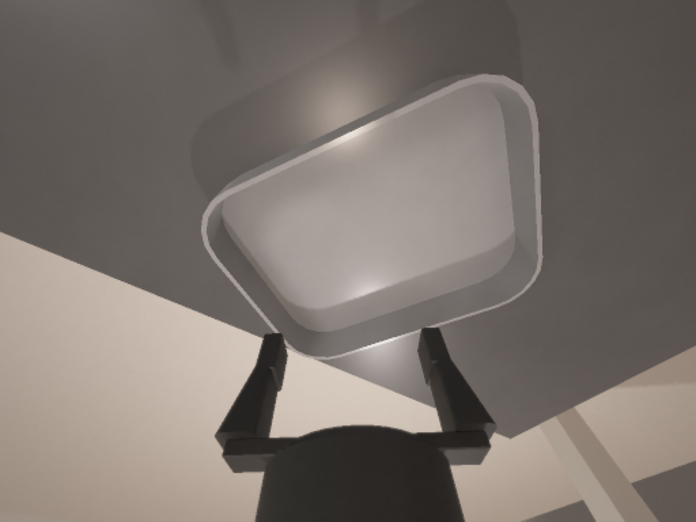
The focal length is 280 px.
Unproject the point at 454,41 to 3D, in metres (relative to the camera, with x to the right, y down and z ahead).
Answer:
(0.065, -0.133, 0.169)

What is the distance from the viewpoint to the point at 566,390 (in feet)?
1.28

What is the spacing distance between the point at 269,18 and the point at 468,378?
409mm

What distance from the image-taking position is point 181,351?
1.50m

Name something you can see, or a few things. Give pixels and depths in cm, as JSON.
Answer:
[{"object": "tray", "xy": [389, 219], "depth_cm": 22.8}]

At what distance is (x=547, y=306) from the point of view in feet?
0.97

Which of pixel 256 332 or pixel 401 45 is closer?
pixel 401 45

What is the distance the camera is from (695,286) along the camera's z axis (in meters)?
0.29

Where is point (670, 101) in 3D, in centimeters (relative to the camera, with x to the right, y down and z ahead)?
(22.4, -11.1, 19.3)

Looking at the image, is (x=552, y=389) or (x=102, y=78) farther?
(x=552, y=389)

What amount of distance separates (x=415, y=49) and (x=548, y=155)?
127mm

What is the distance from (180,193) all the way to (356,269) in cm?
15.5

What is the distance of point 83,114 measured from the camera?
0.18m

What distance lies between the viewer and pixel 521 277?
0.785 ft

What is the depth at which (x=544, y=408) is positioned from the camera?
41.4 cm

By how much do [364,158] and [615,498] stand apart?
1.84 metres

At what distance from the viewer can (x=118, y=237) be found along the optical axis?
0.23 meters
